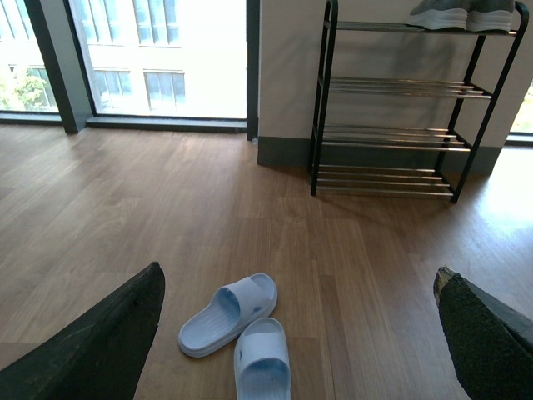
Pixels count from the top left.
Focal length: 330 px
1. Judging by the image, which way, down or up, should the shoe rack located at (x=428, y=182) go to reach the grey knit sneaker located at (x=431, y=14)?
up
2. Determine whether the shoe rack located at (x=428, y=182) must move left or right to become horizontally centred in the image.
left
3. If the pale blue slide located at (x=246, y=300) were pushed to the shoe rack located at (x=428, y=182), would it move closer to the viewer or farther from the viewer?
farther
